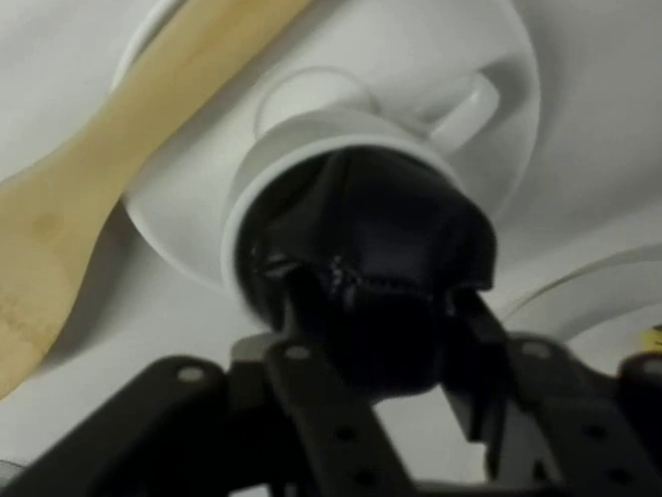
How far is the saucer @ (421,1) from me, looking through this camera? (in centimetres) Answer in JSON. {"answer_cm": 19.0}
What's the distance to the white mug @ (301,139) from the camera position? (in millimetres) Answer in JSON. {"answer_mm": 175}
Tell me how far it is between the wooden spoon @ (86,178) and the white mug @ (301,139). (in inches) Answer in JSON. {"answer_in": 2.6}
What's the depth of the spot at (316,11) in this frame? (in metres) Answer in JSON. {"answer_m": 0.192}
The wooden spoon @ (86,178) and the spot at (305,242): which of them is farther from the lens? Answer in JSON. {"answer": "wooden spoon @ (86,178)"}
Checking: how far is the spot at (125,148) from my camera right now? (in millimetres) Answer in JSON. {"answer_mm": 194}
